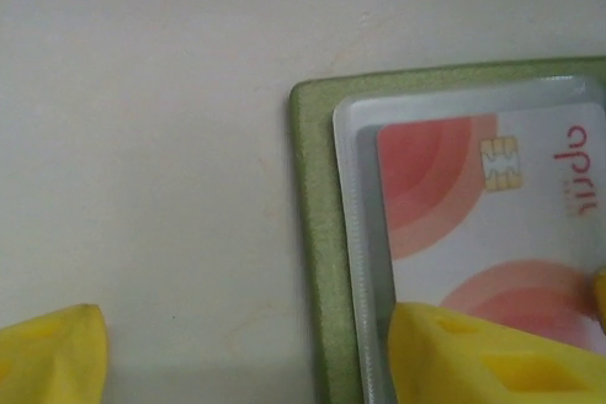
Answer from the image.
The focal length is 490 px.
For the fingers to point right at the thin credit card at pixel 503,210, the wrist-cam view says move up.
The left-right offset of the thin credit card at pixel 503,210 with respect to the end effector is 5 cm right.
The camera sees the thin credit card at pixel 503,210 at a depth of 10 cm.
